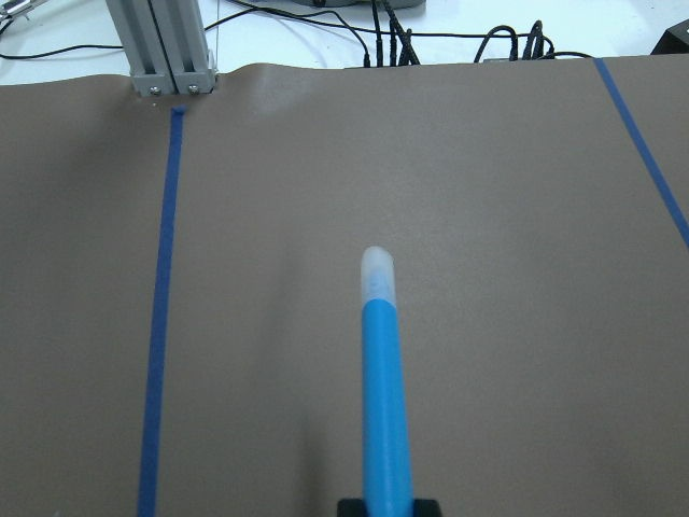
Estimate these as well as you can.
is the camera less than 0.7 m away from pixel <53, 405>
Yes
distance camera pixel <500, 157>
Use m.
0.421 m
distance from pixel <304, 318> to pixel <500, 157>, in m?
0.219 m
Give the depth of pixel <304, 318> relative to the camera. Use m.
0.340 m
